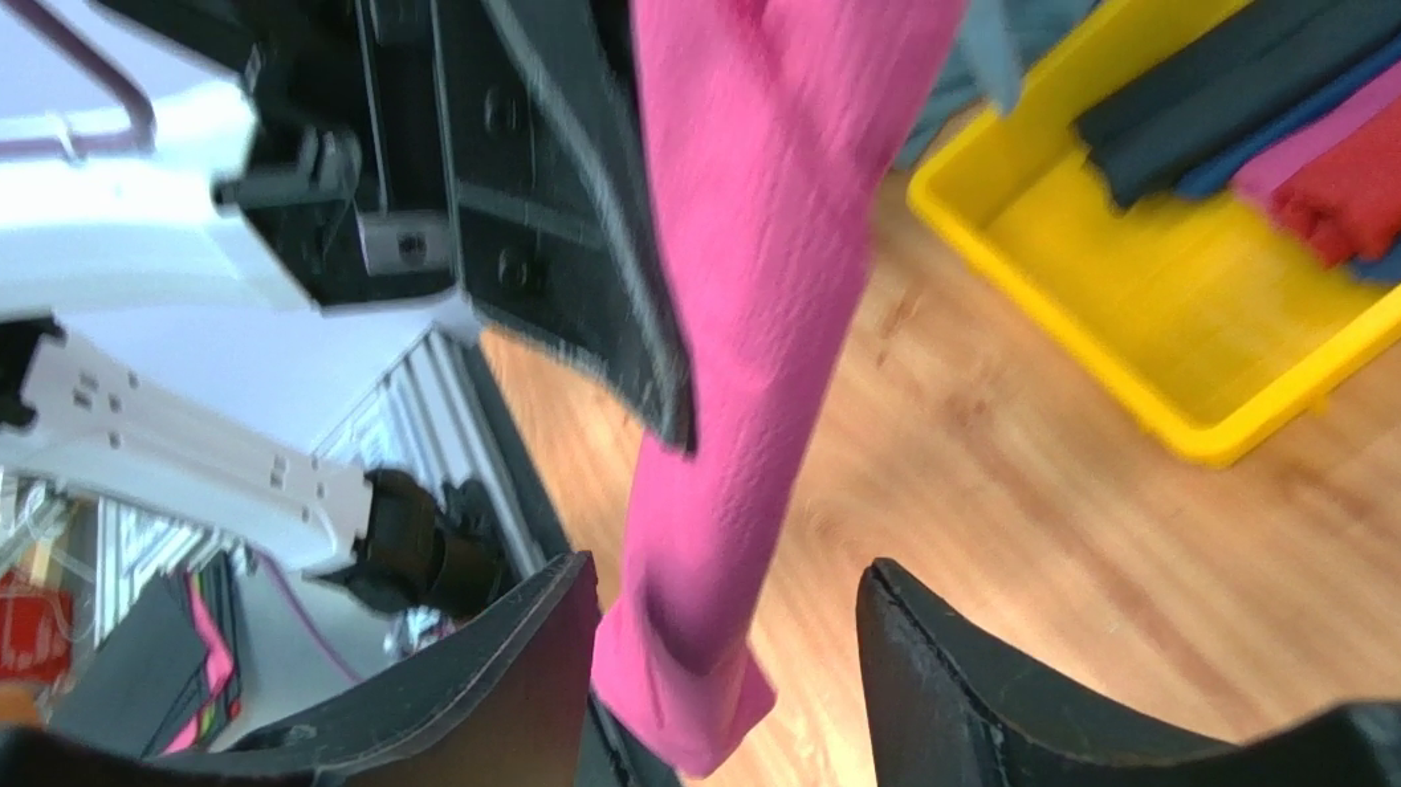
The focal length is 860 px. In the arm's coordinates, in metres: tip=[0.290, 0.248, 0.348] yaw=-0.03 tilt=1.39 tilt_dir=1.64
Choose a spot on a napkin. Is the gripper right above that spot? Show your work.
Napkin: pixel (733, 399)
Where the gripper would land: (720, 572)
Offset right in the image ≈ 0.020 m
Offset up in the image ≈ 0.014 m
Image right, in the arm's axes = (cos(yaw), sin(yaw)) = (cos(-0.03), sin(-0.03)) = (1.000, -0.030)
Image up, in the arm's axes = (-sin(yaw), cos(yaw)) = (0.030, 1.000)
Move = offset right · image right + offset up · image up = 0.020 · (1.000, -0.030) + 0.014 · (0.030, 1.000) = (0.020, 0.013) m
New position = tip + move = (0.290, 0.248) + (0.020, 0.013) = (0.310, 0.261) m
Length of the move = √(0.020² + 0.013²) = 0.024 m
Lined up (within 0.02 m)? 0.024 ≥ 0.02, so no
